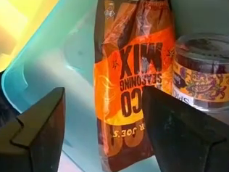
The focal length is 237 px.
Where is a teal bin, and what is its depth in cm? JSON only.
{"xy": [45, 78], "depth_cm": 22.8}
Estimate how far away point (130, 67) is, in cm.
14.0
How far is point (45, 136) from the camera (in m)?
0.072
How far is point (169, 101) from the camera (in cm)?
9.1
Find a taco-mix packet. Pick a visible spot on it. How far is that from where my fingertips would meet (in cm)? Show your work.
Where the fingertips would meet: pixel (109, 100), depth ~ 10.9 cm
Taco-mix packet: pixel (135, 75), depth ~ 14.1 cm
Ahead = object depth - fingertip depth = 14.1 - 10.9 = 3.2 cm
Right of the fingertips ~ 1.8 cm
Down from the fingertips ~ -0.9 cm
Straight-line distance = sqrt(ahead**2 + right**2 + down**2) = sqrt(3.2**2 + 1.8**2 + (-0.9)**2) = 3.8 cm
